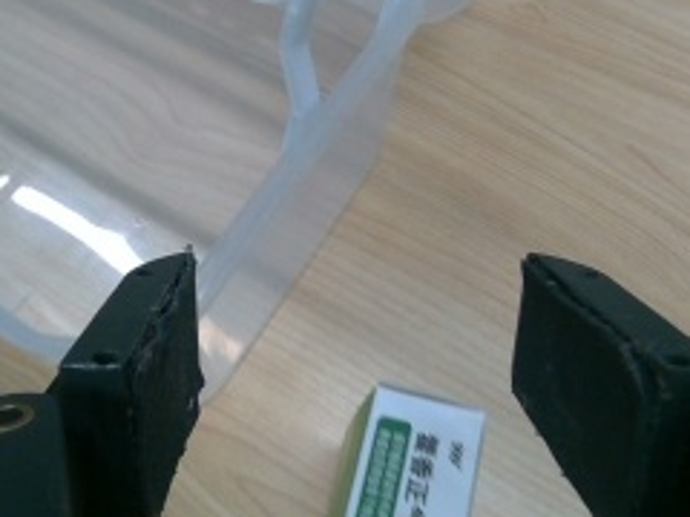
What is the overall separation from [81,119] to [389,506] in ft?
0.794

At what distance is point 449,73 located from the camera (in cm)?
32.3

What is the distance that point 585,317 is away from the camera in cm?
8.5

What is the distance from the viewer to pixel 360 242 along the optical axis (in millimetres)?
278

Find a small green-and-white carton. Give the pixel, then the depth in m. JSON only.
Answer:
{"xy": [403, 495], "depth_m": 0.143}

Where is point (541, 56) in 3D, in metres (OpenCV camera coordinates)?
(0.102, -0.105, 0.332)

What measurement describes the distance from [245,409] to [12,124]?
182 mm

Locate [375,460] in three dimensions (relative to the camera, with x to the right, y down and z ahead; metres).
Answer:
(0.007, 0.047, 0.146)

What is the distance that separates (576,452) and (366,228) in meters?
0.199

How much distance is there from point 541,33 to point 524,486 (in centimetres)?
23.2

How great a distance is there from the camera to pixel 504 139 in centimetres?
30.7

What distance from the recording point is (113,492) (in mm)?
71

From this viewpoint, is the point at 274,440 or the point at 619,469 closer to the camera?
the point at 619,469

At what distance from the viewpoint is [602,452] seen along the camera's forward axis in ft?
0.266

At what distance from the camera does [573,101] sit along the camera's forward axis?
0.319m

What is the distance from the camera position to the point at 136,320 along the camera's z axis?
78mm

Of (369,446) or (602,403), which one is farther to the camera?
(369,446)

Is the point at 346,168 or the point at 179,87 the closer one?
the point at 346,168
